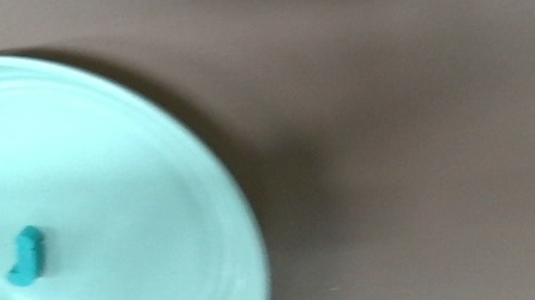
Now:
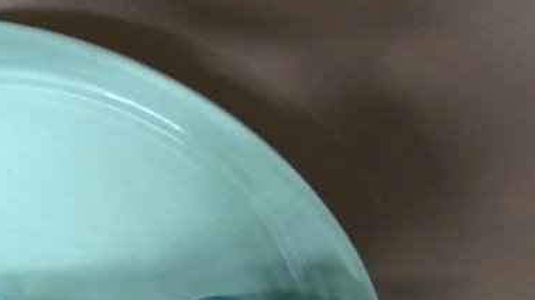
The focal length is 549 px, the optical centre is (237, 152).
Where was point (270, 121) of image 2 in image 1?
[198, 117]
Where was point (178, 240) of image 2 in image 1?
[144, 188]
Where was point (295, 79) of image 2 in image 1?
[211, 93]
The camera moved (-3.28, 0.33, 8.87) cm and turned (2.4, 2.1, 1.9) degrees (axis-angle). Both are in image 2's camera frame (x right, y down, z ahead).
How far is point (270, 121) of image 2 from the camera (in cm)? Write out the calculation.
In image 1: (198, 117)
Lens distortion: small
Corrected for the turn = (198, 117) rotated by (-2.4, -2.1, -1.9) degrees = (177, 142)
Shift in x = 177 - 270 = -93 px
Pixels from centre = 177 - 237 = -60 px
Depth = (focal length * move right - pixels from centre * move ahead) / shift = (549 * (-3.28) - (-60) * 8.87) / (-93) = (-1800.72 - (-532.2)) / (-93) = -1268.52 / (-93) = 13.6 cm
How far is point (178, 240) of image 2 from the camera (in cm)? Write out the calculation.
In image 1: (144, 188)
Lens distortion: small
Corrected for the turn = (144, 188) rotated by (-2.4, -2.1, -1.9) degrees = (124, 215)
Shift in x = 124 - 178 = -54 px
Pixels from centre = 124 - 237 = -113 px
Depth = (focal length * move right - pixels from centre * move ahead) / shift = (549 * (-3.28) - (-113) * 8.87) / (-54) = (-1800.72 - (-1002.31)) / (-54) = -798.41 / (-54) = 14.8 cm
